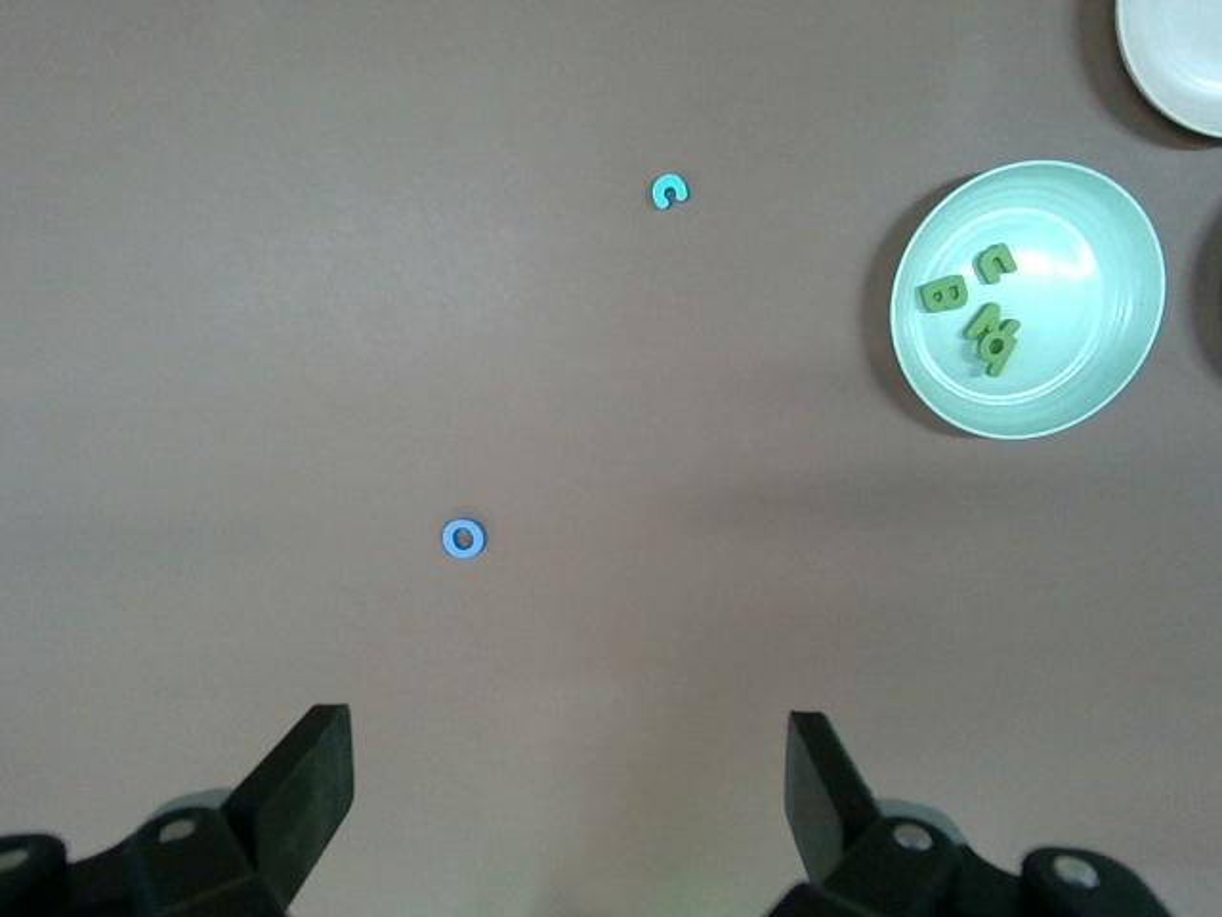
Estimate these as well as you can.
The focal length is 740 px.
- Do you know how wide the green plate is (centimeters)?
- The green plate: about 19.7 cm.
- Where along the depth axis is the green plate, counting from the camera (centimeters)?
- Its depth is about 55.3 cm.
